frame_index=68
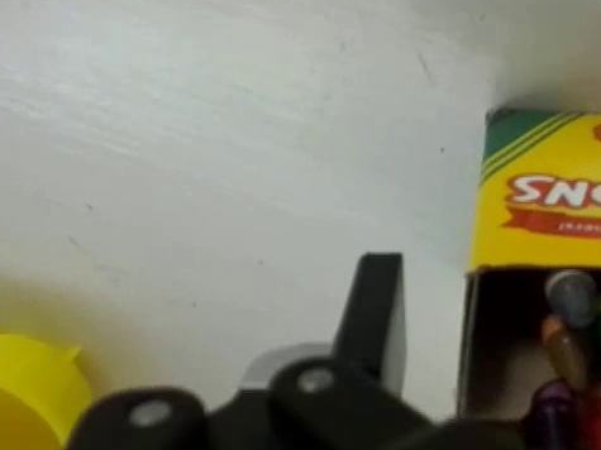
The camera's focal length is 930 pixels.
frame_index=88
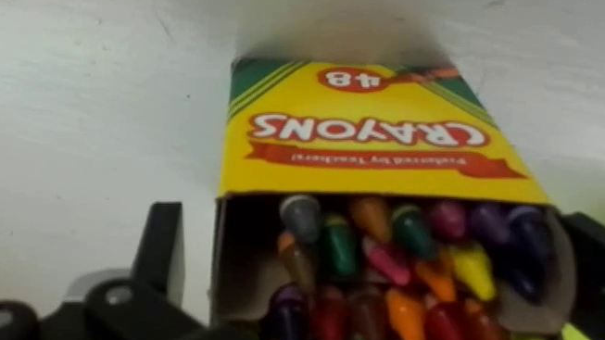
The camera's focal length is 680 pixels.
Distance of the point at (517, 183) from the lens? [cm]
15.5
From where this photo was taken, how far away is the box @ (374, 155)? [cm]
16.3
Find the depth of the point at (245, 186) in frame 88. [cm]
14.6
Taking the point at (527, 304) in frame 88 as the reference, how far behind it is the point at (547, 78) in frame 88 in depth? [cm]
8.0
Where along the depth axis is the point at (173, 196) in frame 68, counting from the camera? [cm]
26.9
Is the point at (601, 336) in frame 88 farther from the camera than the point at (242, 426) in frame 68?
Yes
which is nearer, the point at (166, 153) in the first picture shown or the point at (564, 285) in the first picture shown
point at (564, 285) in the first picture shown
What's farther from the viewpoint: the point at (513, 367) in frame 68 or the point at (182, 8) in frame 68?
point at (182, 8) in frame 68
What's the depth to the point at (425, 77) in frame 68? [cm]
23.4
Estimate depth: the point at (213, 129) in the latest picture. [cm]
23.0
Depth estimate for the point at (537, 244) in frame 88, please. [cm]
14.3
